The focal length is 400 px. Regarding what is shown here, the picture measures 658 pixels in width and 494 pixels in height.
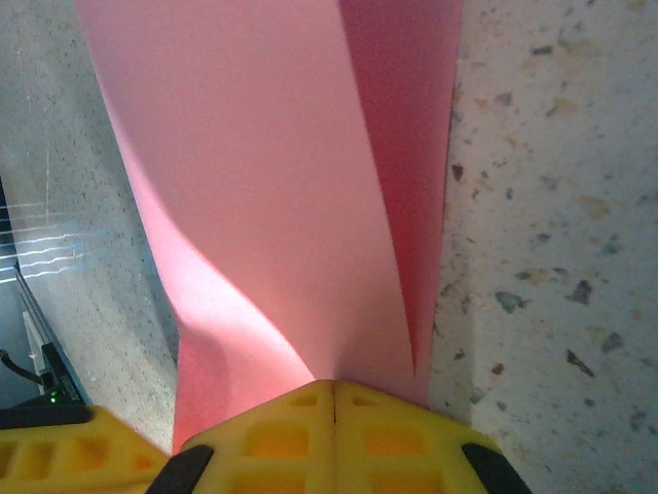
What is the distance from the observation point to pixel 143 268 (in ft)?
0.580

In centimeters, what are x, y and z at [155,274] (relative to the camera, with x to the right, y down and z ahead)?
(-7.3, 1.0, 16.7)

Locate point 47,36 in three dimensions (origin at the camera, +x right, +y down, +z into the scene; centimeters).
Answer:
(-15.3, -11.6, 21.6)

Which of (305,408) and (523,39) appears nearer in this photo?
(523,39)

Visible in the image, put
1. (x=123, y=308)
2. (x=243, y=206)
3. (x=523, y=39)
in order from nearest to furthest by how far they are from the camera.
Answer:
1. (x=523, y=39)
2. (x=243, y=206)
3. (x=123, y=308)

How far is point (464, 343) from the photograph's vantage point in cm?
6.8

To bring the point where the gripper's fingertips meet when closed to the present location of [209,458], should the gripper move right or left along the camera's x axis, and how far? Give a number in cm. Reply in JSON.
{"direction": "left", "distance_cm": 2.0}

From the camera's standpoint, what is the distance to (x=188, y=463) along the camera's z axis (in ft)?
0.193

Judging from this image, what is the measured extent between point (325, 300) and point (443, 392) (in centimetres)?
3.0

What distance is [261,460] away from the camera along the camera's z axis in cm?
5.9

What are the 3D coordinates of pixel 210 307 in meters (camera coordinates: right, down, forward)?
(-0.039, 0.018, 0.130)

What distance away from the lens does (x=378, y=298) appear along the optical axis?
2.98 inches

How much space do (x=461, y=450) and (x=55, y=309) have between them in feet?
1.441

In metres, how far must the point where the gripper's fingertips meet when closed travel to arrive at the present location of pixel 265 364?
0.029

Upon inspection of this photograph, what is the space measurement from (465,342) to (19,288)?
721mm

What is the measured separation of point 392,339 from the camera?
0.251 ft

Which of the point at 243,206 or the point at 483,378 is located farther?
the point at 243,206

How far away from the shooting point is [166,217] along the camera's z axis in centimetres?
13.7

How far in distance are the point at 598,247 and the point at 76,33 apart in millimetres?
221

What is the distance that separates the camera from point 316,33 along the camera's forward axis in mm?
68

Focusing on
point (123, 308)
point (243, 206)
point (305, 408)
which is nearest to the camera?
point (305, 408)

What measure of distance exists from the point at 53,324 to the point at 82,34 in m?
0.347

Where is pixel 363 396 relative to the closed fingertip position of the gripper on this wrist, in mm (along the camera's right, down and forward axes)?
(5, -6, -13)

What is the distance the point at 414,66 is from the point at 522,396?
5.3cm

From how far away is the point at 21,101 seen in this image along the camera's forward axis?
0.307 meters

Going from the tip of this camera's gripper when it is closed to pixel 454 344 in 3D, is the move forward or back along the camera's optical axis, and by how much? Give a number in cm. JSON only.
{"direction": "back", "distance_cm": 2.4}

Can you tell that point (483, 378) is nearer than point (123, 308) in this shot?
Yes
